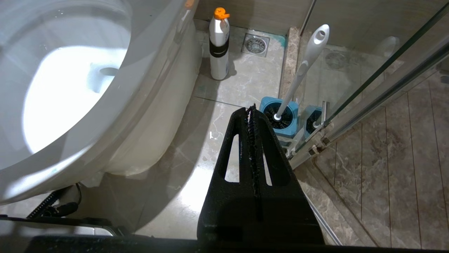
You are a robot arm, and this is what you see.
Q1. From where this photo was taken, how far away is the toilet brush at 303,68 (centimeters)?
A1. 41.1 cm

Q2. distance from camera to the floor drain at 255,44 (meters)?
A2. 0.889 m

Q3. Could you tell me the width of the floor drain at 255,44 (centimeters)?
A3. 9.9 cm

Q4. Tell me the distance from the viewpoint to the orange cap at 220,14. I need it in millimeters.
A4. 591 mm

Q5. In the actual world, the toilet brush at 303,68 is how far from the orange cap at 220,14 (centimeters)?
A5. 30.3 cm

